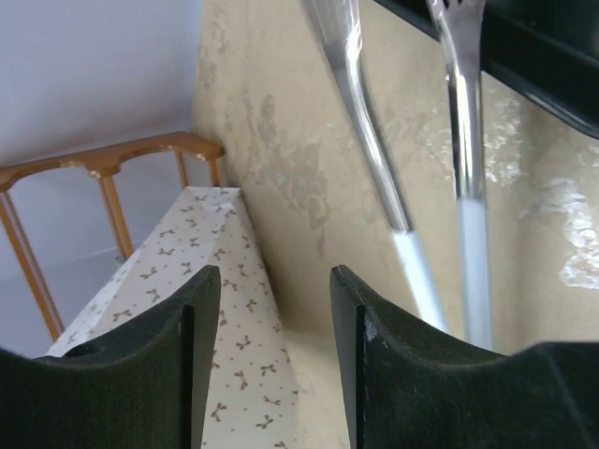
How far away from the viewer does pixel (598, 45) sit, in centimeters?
The depth is 16.6 centimeters.
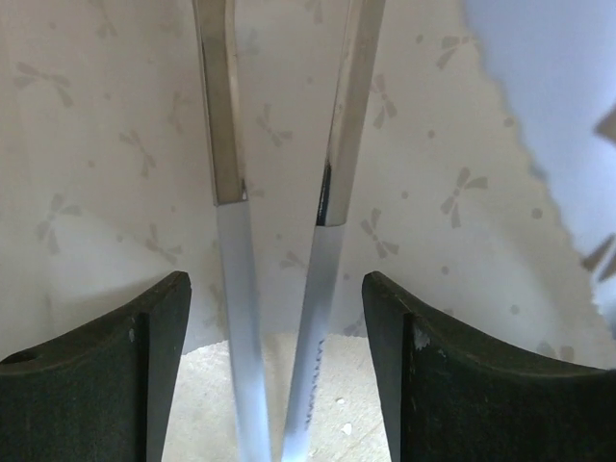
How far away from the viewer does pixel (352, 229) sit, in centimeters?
The depth is 19.1 centimeters.
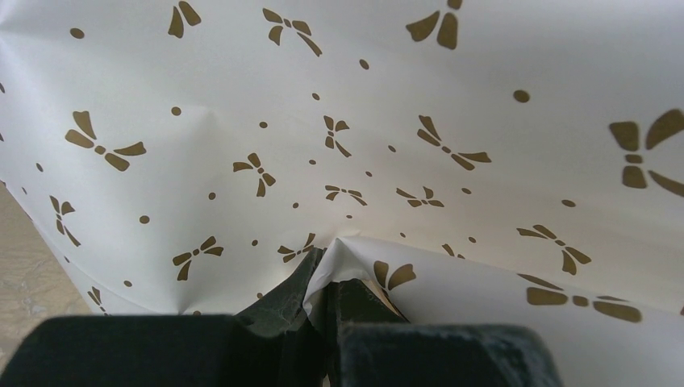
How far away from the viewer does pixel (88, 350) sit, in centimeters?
The depth is 3.1 centimeters.
